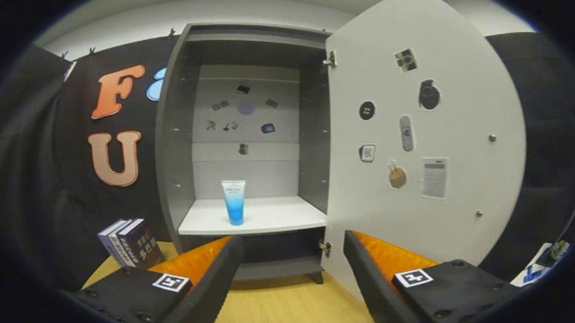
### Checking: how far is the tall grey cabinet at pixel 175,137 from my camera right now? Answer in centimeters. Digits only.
45.1

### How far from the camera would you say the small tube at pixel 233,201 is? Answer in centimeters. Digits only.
45.4

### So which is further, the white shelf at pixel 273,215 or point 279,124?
point 279,124

